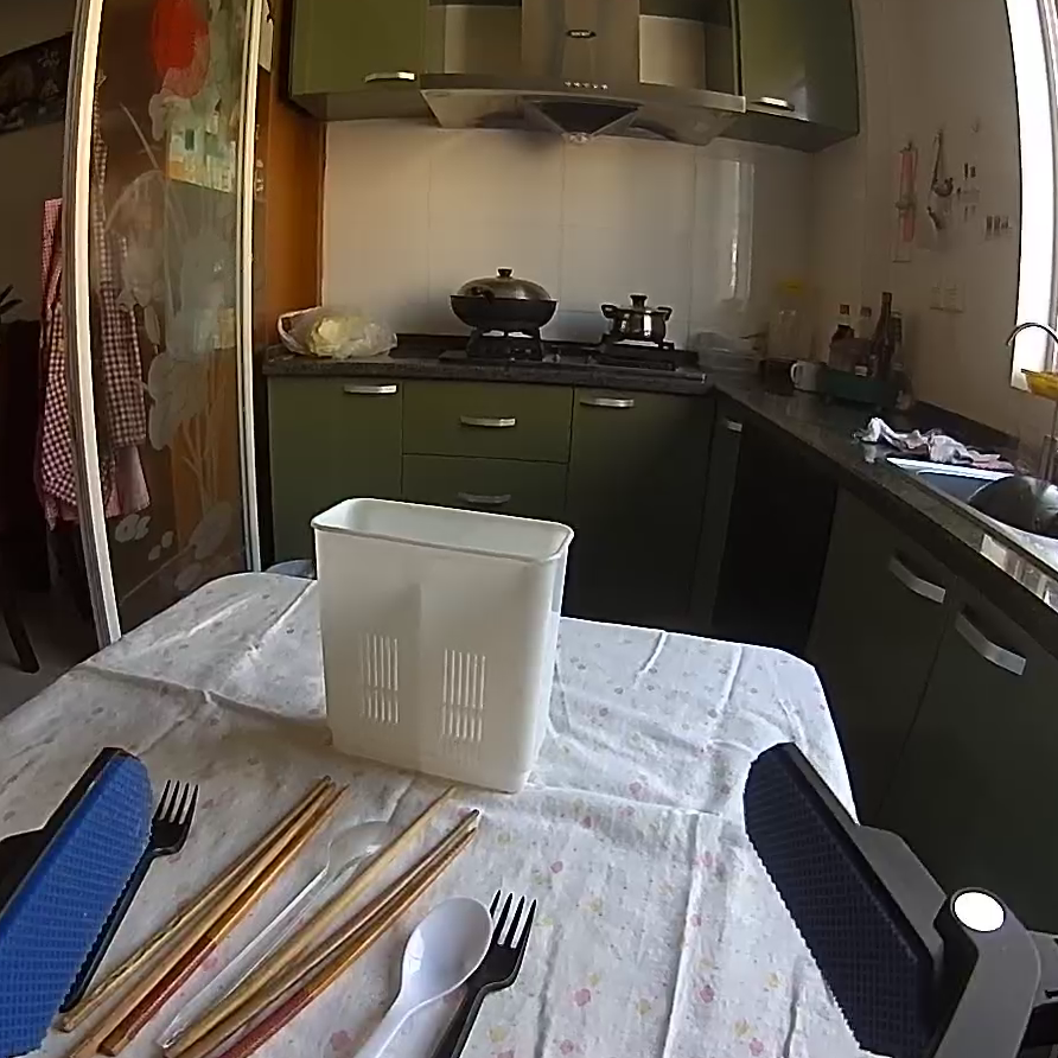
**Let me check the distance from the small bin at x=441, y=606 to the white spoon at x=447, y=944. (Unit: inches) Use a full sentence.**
In the real scene, the small bin at x=441, y=606 and the white spoon at x=447, y=944 are separated by 7.0 inches, point to point.

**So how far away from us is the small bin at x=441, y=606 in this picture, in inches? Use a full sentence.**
The z-distance from the camera to the small bin at x=441, y=606 is 15.6 inches.

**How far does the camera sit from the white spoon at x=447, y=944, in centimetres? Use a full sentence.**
The range from the camera to the white spoon at x=447, y=944 is 31.4 centimetres.

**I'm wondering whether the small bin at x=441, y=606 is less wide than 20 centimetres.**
Yes

